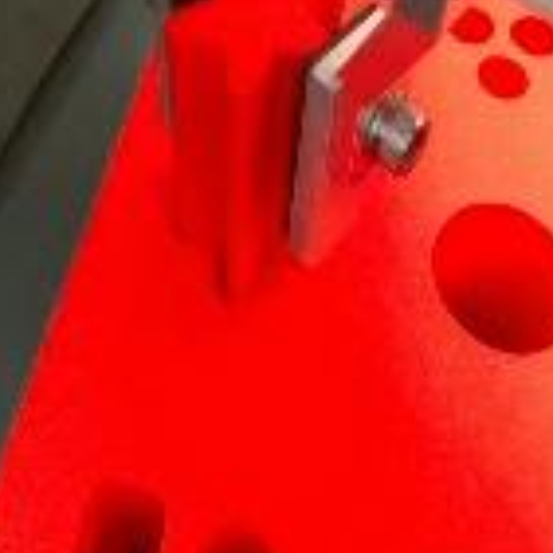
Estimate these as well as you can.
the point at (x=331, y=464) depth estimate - 5.2 in
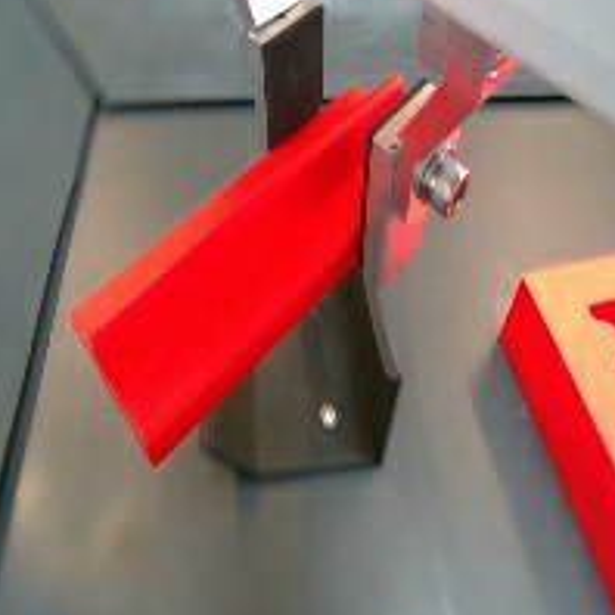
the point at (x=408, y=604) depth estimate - 10.2 in
